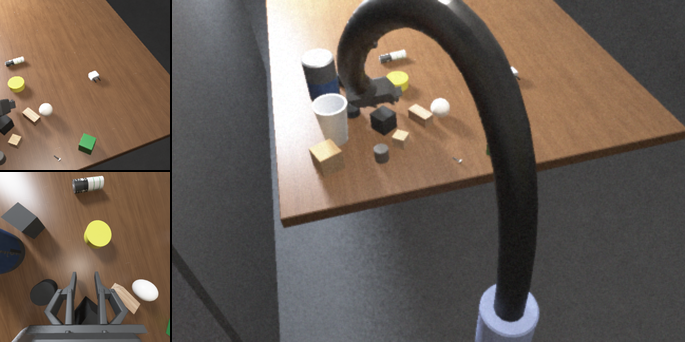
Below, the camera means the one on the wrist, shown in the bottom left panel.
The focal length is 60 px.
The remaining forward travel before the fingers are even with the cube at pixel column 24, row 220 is 2.9cm.
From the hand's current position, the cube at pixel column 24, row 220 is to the left.
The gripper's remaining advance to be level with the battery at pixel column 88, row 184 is 12.2cm.
